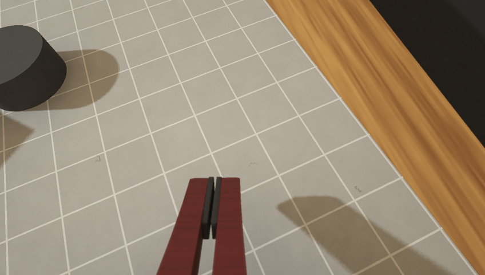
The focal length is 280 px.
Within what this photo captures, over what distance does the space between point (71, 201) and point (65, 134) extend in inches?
1.53

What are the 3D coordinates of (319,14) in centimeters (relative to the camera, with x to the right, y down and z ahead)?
(5.0, -8.0, 18.2)

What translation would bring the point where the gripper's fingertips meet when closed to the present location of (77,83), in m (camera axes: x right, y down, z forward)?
(-0.088, -0.050, 0.059)

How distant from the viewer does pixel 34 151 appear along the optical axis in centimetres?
14.7

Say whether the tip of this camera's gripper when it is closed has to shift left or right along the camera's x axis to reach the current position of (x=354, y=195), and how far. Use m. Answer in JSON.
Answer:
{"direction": "right", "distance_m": 0.060}

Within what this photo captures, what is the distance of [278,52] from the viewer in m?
0.168

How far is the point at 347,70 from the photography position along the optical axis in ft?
0.523

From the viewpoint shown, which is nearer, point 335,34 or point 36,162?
point 36,162

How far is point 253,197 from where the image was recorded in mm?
128

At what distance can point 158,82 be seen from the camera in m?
0.163

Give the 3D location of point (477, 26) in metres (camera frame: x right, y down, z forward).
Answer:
(0.317, -0.149, 0.377)

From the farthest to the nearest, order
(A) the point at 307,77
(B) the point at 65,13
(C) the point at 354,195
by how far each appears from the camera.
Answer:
(B) the point at 65,13, (A) the point at 307,77, (C) the point at 354,195

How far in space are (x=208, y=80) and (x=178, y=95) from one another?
0.064ft

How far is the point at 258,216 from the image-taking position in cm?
12.4

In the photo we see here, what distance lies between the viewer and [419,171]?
0.423 feet

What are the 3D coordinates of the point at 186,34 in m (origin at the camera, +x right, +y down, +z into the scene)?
(-0.036, -0.067, 0.181)

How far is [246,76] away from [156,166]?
2.77 inches

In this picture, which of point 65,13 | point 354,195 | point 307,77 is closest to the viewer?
point 354,195

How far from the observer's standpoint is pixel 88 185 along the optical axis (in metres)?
0.136

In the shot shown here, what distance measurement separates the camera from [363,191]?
12.6 centimetres

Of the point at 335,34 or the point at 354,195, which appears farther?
the point at 335,34

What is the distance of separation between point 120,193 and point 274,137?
0.079 m

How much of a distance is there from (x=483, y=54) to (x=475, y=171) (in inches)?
14.13

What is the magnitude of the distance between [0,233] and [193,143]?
0.313 ft

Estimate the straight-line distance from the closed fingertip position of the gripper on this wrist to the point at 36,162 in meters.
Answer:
0.102
